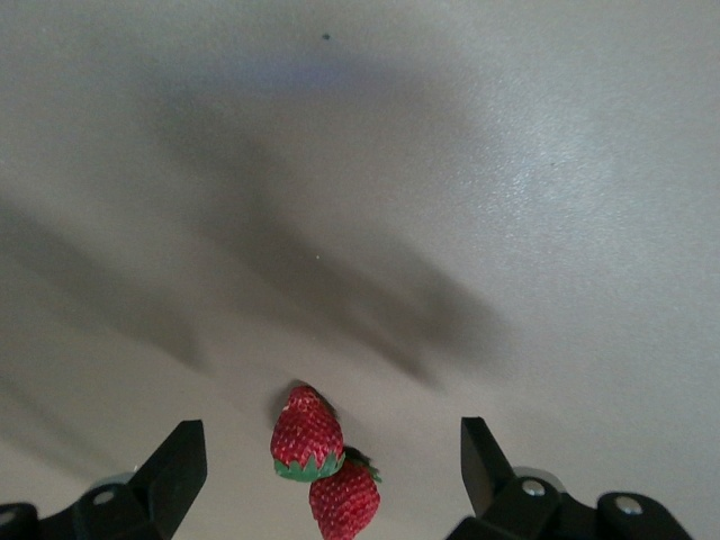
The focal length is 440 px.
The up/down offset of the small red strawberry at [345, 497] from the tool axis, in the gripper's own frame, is 4 cm down.
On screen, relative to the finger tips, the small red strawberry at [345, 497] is lower.
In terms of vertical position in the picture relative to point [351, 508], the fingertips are further up.
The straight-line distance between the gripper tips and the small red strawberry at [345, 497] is 4 cm.
